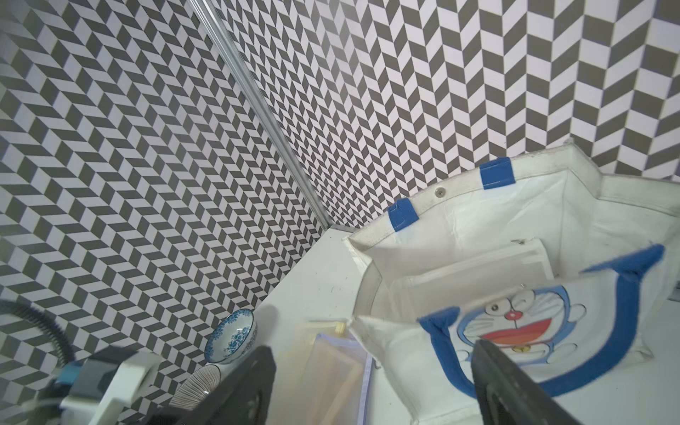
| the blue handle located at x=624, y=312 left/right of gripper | Right. |
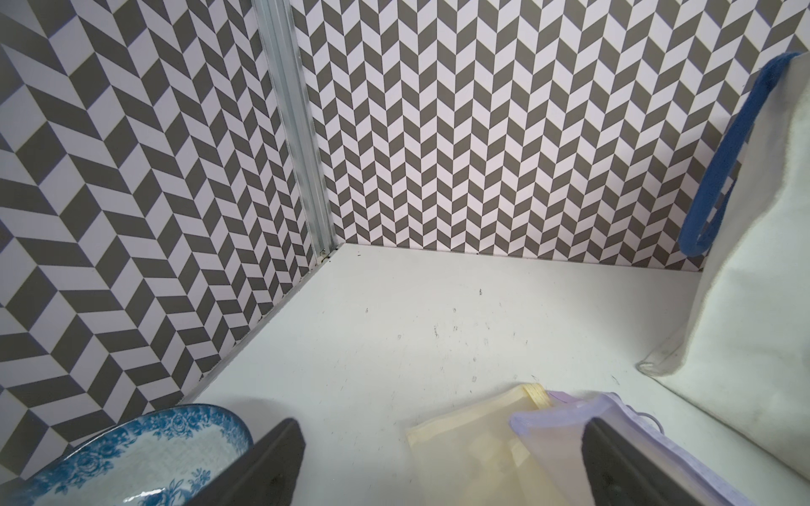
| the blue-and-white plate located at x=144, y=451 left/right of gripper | Left. |
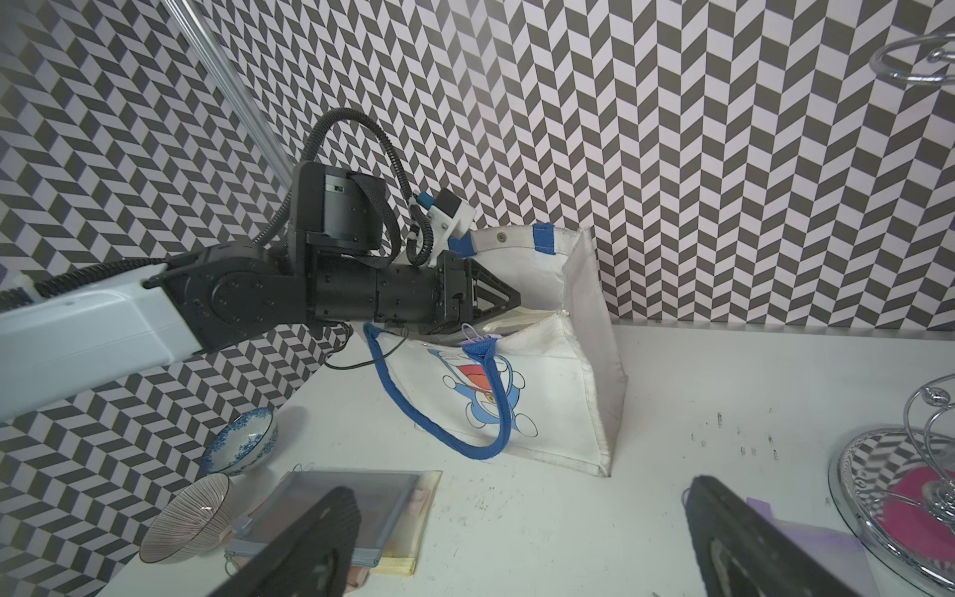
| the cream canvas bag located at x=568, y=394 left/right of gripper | Right. |
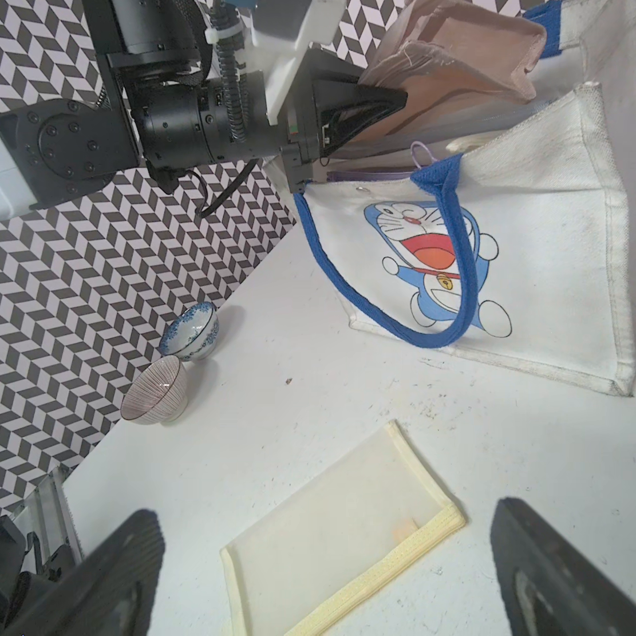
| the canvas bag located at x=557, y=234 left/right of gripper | Right. |
